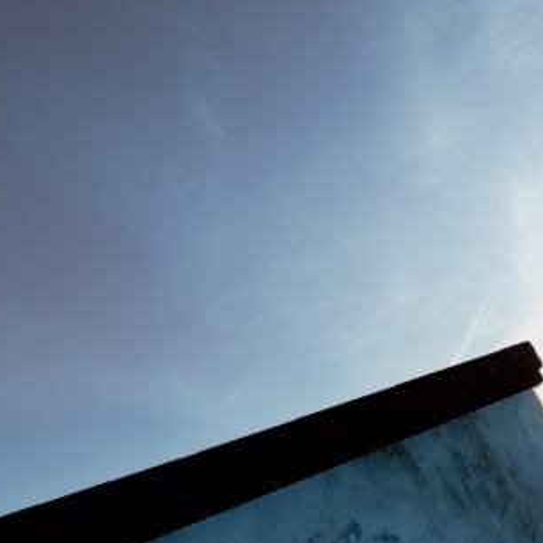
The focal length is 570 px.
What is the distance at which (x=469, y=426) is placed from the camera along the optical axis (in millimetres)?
3057

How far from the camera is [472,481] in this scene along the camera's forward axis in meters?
2.89

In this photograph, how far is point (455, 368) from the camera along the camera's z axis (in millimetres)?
3142

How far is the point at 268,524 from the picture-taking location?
264cm

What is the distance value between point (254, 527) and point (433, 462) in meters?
0.97

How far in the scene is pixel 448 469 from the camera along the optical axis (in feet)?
9.54

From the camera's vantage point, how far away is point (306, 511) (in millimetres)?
2693

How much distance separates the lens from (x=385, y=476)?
2.84 m

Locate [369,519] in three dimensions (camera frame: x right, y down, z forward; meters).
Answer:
(0.50, 1.18, 2.72)

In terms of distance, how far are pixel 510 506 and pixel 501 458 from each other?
24cm

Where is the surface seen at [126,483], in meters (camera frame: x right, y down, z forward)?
(-0.56, 0.88, 2.57)

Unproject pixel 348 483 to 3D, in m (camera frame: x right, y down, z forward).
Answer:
(0.41, 1.04, 2.79)

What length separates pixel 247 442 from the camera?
2735mm

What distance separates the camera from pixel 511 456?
9.85 ft
